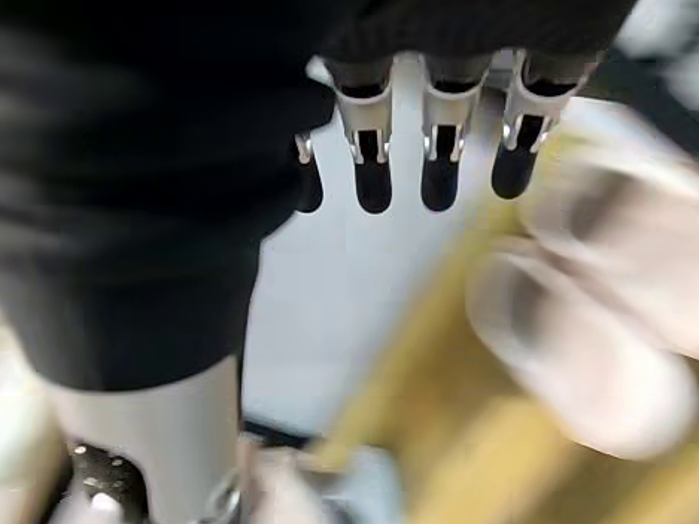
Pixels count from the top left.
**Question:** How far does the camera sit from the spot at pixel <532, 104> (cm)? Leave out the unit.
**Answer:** 13.4

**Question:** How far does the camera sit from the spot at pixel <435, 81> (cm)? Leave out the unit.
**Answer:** 12.8

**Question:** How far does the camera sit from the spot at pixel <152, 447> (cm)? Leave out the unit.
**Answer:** 6.1

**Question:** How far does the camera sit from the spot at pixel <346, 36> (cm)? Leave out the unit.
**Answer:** 6.8

